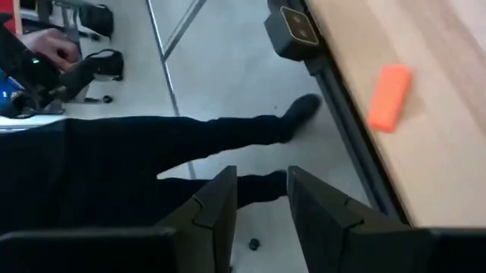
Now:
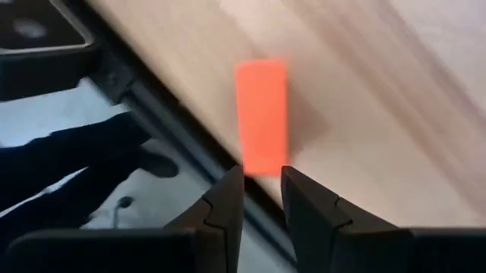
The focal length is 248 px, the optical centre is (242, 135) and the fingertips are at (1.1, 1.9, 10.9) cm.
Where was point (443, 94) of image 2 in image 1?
out of view
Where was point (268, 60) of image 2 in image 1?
[401, 65]
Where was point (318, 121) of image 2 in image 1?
[421, 105]
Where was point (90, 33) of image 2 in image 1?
[318, 39]
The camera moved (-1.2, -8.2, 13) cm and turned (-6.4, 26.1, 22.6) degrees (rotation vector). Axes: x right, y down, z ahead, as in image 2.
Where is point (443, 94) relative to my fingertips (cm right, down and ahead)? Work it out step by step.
Match in image 1: out of view, so can't triangulate
Estimated depth: about 9.8 cm
Right of the camera = (x - centre x) * depth / focal length = (443 - 242) * 9.8 / 248 = 7.9 cm
Down from the camera = (y - centre y) * depth / focal length = (94 - 135) * 9.8 / 248 = -1.6 cm
From the fingertips = (right, down, depth) - fingertips = (7.9, -1.6, 9.8) - (1.1, 1.9, 10.9) = (6.8, -3.5, -1.1) cm
Between the fingers? no
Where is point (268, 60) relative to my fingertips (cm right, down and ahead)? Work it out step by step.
Match in image 1: (401, 65)
Lens distortion: small
With the camera's turn undone = (401, 65) rotated by (6.4, -26.1, -22.6) degrees = (238, 15)
Disparity in y = 15 - 60 = -45 px
Pixels from centre = 15 - 135 = -120 px
Depth = (focal length * move down - pixels from centre * move ahead) / disparity = (248 * (-8.2) - (-120) * 13) / (-45) = (-2033.6 - (-1560)) / (-45) = -473.6 / (-45) = 10.5 cm
Right of the camera = (x - centre x) * depth / focal length = (268 - 242) * 10.5 / 248 = 1.1 cm
Down from the camera = (y - centre y) * depth / focal length = (60 - 135) * 10.5 / 248 = -3.2 cm
From the fingertips = (right, down, depth) - fingertips = (1.1, -3.2, 10.5) - (1.1, 1.9, 10.9) = (0.0, -5.1, -0.4) cm
Between the fingers? no
